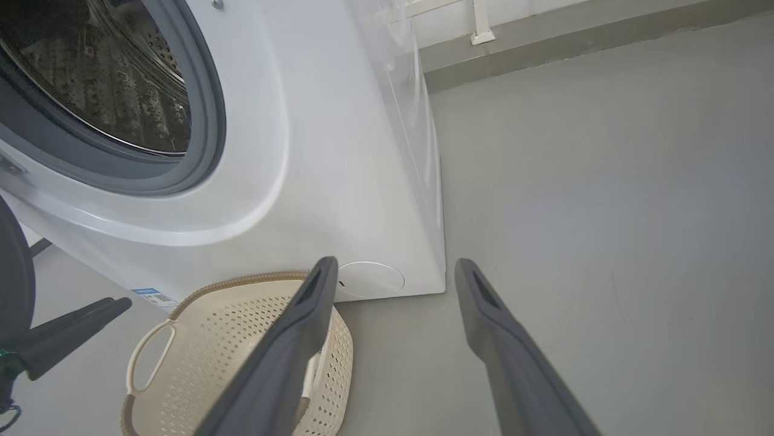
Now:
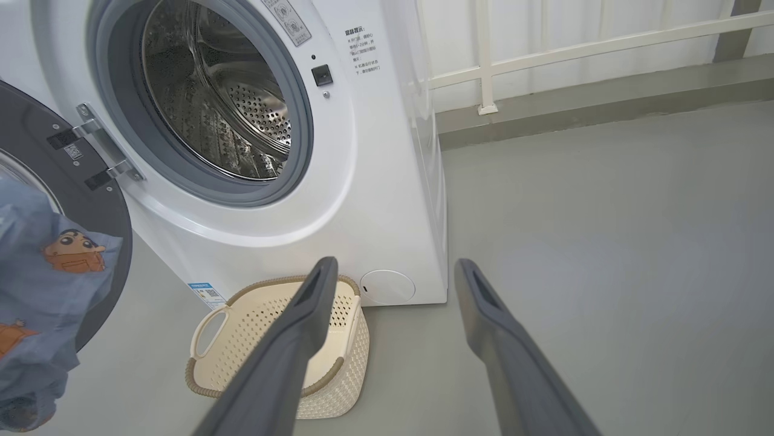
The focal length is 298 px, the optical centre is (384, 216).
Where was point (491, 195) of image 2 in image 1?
[492, 146]
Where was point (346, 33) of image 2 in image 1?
out of view
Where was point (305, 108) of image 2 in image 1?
[191, 33]
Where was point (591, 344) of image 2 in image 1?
[637, 340]
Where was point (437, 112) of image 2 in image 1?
[421, 48]
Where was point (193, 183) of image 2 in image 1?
[85, 169]
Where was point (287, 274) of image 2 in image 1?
[241, 273]
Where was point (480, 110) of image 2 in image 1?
[474, 39]
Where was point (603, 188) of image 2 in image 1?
[633, 126]
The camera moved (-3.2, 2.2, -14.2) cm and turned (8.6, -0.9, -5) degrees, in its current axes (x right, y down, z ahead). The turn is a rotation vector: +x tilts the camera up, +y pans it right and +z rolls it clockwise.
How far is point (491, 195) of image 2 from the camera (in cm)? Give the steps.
In image 1: (492, 146)
Lens distortion: small
Corrected for the turn = (492, 146) rotated by (-8.6, 0.9, 5) degrees = (499, 201)
Disparity in x = 499 - 491 = 8 px, too small to triangulate
Depth ≈ 80.9 cm
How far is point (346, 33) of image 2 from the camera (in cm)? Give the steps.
In image 1: out of view, so can't triangulate
Depth ≈ 31.3 cm
